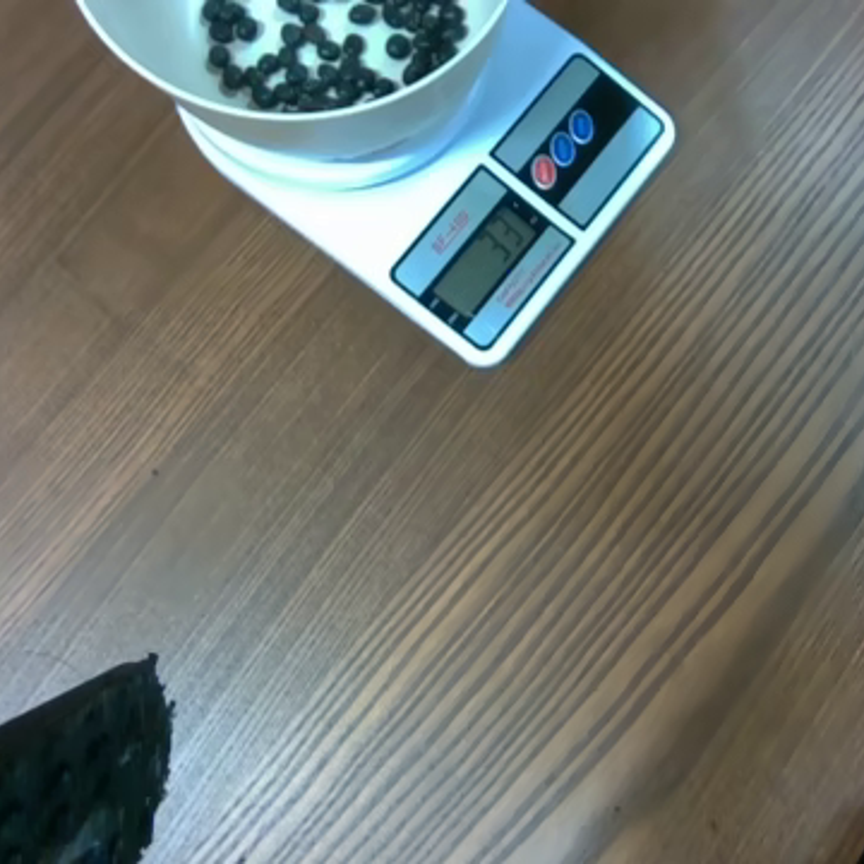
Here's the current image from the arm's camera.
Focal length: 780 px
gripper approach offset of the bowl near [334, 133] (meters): 0.220
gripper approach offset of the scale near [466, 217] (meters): 0.282
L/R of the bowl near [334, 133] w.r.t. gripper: left
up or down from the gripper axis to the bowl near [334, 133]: up
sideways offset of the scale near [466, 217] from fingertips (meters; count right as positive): -0.036
